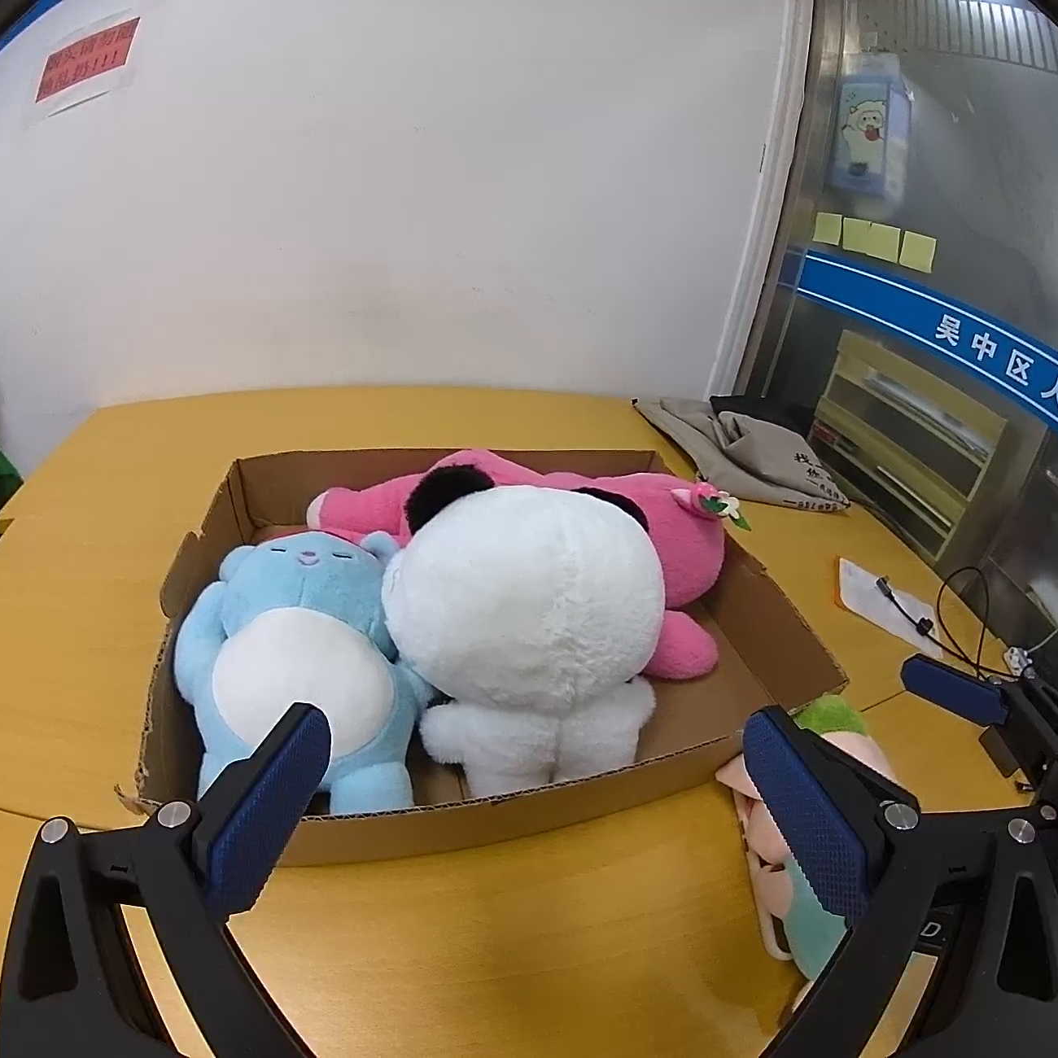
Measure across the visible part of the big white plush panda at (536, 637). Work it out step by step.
Physical size ~ 14.6 cm
Opposite edges: (387, 623), (653, 648)
Apparent size = sqrt((653 - 387)**2 + (648 - 623)**2) = 267 px
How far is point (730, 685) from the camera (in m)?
0.398
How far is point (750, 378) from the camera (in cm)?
105.7
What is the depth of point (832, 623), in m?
0.506
